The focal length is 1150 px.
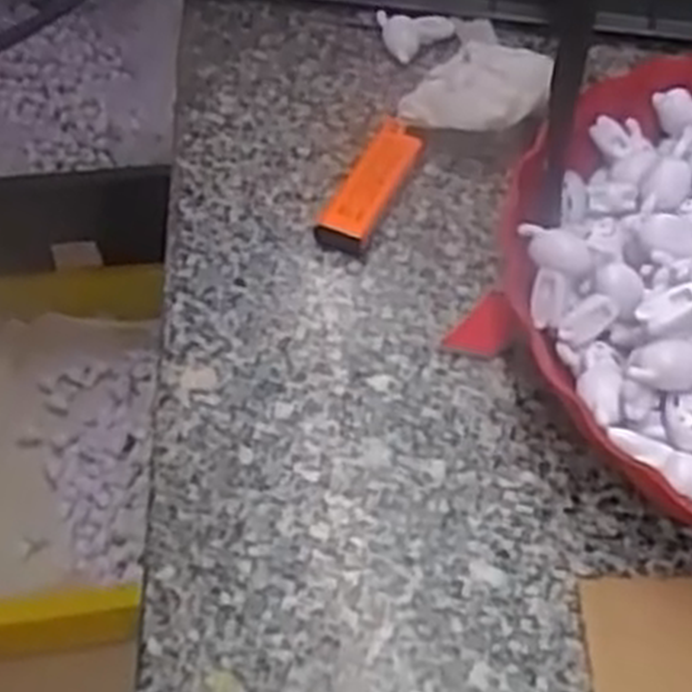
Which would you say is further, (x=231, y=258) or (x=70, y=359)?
(x=70, y=359)

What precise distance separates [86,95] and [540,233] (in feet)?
4.450

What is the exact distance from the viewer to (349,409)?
445 mm

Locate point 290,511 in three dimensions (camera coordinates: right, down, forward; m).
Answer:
(-0.020, 0.057, 0.420)

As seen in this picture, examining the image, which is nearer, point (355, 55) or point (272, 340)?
point (272, 340)

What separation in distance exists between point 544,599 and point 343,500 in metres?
0.077

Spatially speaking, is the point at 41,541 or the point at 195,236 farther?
the point at 41,541

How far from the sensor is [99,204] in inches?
51.47

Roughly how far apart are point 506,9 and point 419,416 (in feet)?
0.824

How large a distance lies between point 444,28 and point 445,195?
11.3 centimetres

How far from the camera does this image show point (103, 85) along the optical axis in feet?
5.521

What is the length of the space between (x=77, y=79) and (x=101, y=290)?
0.460 metres

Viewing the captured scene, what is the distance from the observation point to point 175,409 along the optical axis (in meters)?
0.446

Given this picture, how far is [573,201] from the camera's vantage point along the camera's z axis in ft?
1.523

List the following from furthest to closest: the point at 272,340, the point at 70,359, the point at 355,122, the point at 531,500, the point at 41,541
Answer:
1. the point at 70,359
2. the point at 41,541
3. the point at 355,122
4. the point at 272,340
5. the point at 531,500

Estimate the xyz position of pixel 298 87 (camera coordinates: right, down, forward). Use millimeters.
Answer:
(-24, -128, 564)

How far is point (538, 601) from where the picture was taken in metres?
0.398

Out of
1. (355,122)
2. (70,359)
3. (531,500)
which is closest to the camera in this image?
(531,500)

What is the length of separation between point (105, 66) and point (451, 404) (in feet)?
4.493

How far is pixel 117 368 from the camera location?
4.443 ft

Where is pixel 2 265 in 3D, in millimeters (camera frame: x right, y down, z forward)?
(-395, -94, 1333)

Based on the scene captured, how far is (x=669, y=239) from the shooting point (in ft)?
1.428

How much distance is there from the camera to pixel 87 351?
135.7 centimetres
